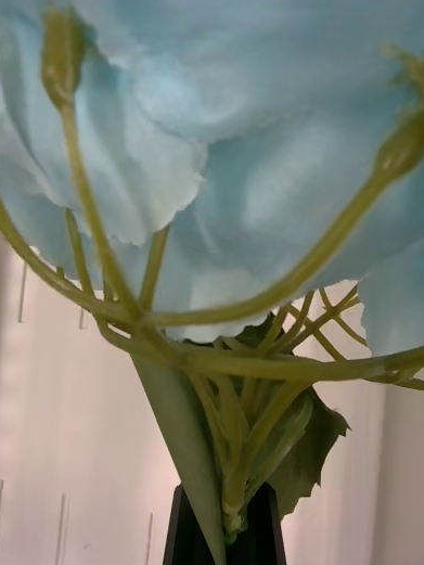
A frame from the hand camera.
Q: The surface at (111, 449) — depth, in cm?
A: 26.4
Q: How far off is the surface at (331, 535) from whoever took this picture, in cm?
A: 23.3
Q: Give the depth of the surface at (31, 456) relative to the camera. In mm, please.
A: 278
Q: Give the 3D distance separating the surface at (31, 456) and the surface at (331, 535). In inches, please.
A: 7.5
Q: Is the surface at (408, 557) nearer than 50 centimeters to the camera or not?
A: Yes.
